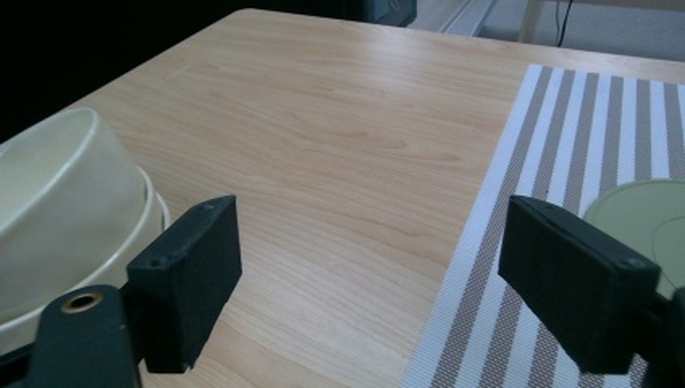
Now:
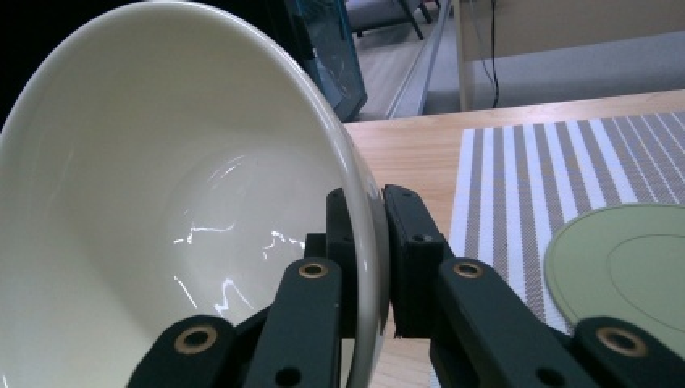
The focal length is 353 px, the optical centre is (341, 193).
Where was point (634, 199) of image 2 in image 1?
out of view
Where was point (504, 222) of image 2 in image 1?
[551, 169]
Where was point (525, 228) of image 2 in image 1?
[572, 180]
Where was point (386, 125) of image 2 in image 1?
[445, 39]
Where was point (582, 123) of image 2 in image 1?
[669, 87]
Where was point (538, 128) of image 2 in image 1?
[616, 81]
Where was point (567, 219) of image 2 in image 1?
[621, 181]
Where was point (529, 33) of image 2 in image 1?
out of view
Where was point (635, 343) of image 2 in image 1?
on the gripper
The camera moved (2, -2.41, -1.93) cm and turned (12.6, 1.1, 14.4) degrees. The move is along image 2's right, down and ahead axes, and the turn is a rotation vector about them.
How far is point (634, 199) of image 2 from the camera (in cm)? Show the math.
In image 1: out of view, so can't triangulate
Estimated depth ≈ 29.7 cm
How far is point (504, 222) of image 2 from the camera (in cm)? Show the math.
In image 1: (551, 169)
Lens distortion: small
With the camera's turn undone = (551, 169) rotated by (-12.6, -1.1, -14.4) degrees = (538, 196)
Shift in x = 538 - 504 = 34 px
Pixels from centre = 538 - 341 = 197 px
Depth = (focal length · move right - pixels from centre · move ahead) / shift = (353 · 2 - 197 · (-1.93)) / 34 = (706 - (-380.21)) / 34 = 1086.21 / 34 = 31.9 cm
